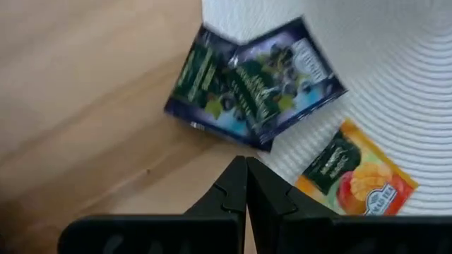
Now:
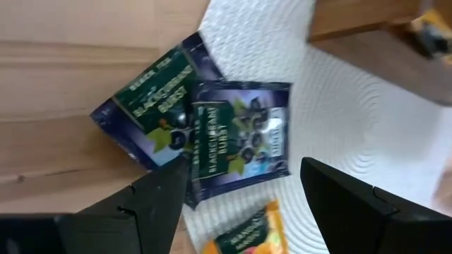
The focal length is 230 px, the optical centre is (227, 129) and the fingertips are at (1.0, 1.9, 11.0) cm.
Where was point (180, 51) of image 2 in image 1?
[198, 43]
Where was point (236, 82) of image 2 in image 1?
[252, 41]
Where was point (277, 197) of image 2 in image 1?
[347, 116]
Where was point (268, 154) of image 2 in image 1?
[311, 82]
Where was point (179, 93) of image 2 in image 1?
[211, 69]
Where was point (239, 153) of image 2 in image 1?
[282, 91]
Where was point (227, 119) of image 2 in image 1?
[257, 70]
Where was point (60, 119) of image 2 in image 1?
[151, 124]
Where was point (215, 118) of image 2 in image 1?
[246, 74]
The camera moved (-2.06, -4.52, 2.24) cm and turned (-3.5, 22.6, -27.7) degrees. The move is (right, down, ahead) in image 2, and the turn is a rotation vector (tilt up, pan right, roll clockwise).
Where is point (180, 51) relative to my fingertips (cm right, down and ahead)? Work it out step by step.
Match in image 1: (198, 43)
Lens distortion: small
Without the rotation = (198, 43) rotated by (3.5, -22.6, 27.7) degrees = (154, -10)
Shift in y = -10 - 51 = -61 px
Pixels from centre = -10 - 129 = -139 px
Depth = (focal length * move down - pixels from centre * move ahead) / shift = (230 * (-4.52) - (-139) * 2.24) / (-61) = (-1039.6 - (-311.36)) / (-61) = -728.24 / (-61) = 11.9 cm
Right of the camera = (x - centre x) * depth / focal length = (180 - 227) * 11.9 / 230 = -2.4 cm
Down from the camera = (y - centre y) * depth / focal length = (51 - 129) * 11.9 / 230 = -4.0 cm
Offset = (right, down, depth) - fingertips = (-2.4, -4.0, 11.9) - (1.0, 1.9, 11.0) = (-3.4, -5.9, 0.9) cm
If I closed now, would that point be between the fingertips? no
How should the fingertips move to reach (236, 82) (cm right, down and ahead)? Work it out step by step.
Match in image 1: (252, 41)
Lens distortion: small
Without the rotation = (252, 41) rotated by (3.5, -22.6, 27.7) degrees = (206, 25)
Shift in y = 25 - 82 = -57 px
Pixels from centre = 25 - 129 = -104 px
Depth = (focal length * move down - pixels from centre * move ahead) / shift = (230 * (-4.52) - (-104) * 2.24) / (-57) = (-1039.6 - (-232.96)) / (-57) = -806.64 / (-57) = 14.2 cm
Right of the camera = (x - centre x) * depth / focal length = (236 - 227) * 14.2 / 230 = 0.6 cm
Down from the camera = (y - centre y) * depth / focal length = (82 - 129) * 14.2 / 230 = -2.9 cm
Offset = (right, down, depth) - fingertips = (0.6, -2.9, 14.2) - (1.0, 1.9, 11.0) = (-0.4, -4.8, 3.2) cm
If I closed now, would that point be between the fingertips? no
